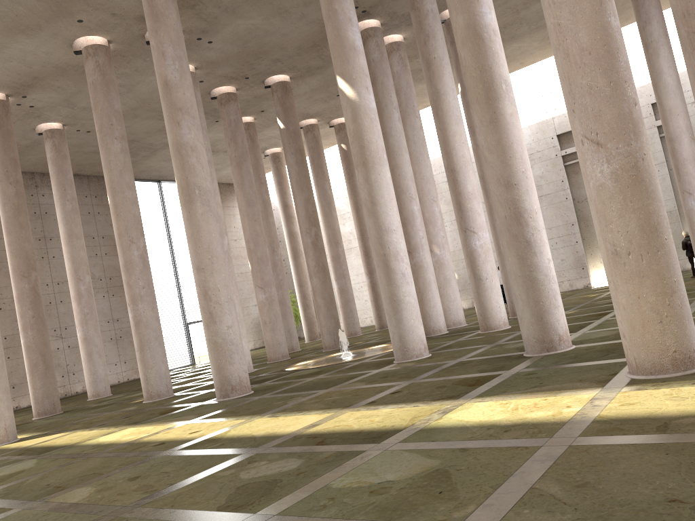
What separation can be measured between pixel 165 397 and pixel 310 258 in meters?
7.79

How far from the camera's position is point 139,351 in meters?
16.7

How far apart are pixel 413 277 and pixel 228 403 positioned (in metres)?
8.61

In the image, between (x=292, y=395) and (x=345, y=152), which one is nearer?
(x=292, y=395)

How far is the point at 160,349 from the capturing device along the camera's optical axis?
1681 cm

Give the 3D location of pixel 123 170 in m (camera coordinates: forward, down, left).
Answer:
(17.09, -2.55, 6.35)

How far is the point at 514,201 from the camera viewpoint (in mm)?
10439

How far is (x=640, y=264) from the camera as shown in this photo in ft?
22.5

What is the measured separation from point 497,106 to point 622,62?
3.60m

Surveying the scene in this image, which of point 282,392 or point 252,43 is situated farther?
point 252,43

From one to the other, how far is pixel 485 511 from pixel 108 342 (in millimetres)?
28297

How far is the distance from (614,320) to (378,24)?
493 inches

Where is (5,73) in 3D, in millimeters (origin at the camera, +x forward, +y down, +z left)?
(18338, -5697, 10412)

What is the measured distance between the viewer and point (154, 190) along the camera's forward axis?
110 feet

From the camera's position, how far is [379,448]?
20.3 feet

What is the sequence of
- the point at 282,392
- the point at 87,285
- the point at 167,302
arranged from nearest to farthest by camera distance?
the point at 282,392, the point at 87,285, the point at 167,302

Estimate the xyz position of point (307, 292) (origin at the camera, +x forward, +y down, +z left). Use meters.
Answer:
(31.82, 1.70, 2.14)

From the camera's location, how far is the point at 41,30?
16412 mm

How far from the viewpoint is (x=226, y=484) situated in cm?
602

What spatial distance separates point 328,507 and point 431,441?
1666mm

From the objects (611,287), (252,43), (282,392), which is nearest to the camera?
(611,287)

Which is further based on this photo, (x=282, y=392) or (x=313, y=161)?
(x=313, y=161)

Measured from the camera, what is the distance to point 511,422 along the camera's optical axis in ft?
20.2
